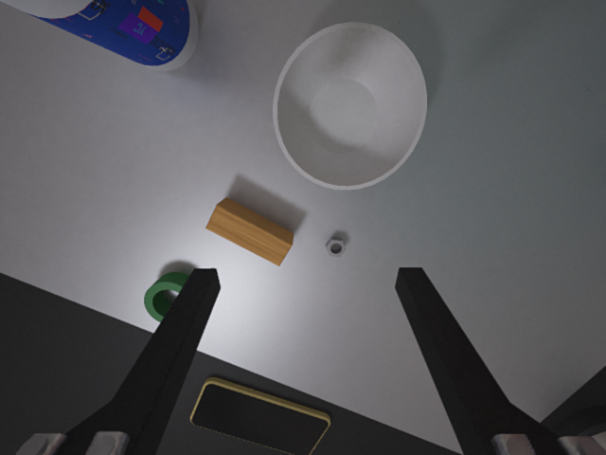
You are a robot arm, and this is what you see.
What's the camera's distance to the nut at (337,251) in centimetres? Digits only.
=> 24.2
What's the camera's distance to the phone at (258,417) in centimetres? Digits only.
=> 30.7
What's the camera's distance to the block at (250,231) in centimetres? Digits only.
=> 21.2
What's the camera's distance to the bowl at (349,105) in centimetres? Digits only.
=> 20.3
